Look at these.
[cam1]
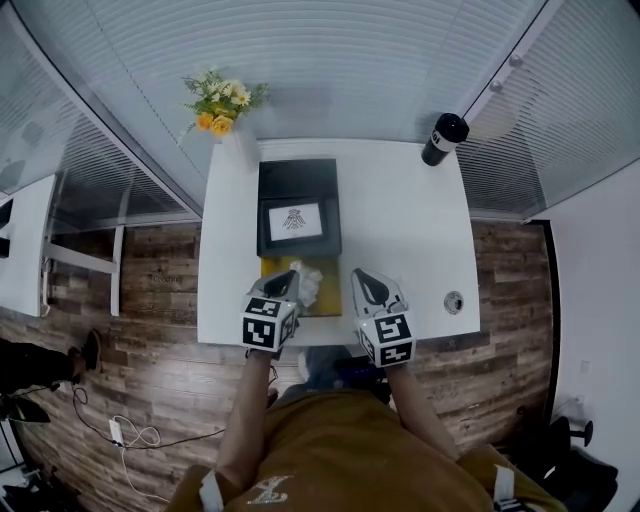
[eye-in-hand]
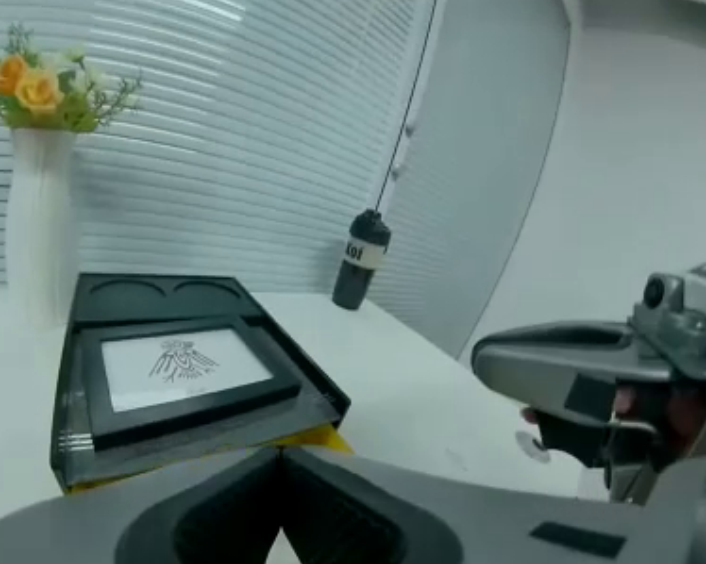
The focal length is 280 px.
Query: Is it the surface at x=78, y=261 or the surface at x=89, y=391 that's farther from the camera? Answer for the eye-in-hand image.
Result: The surface at x=78, y=261.
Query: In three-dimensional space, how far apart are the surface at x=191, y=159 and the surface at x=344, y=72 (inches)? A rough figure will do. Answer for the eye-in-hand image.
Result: Approx. 14 inches.
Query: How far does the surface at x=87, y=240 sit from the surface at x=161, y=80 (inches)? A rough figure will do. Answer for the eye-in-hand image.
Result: Approx. 11 inches.
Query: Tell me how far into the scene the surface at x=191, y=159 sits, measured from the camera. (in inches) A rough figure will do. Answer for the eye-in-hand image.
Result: Approx. 15 inches.
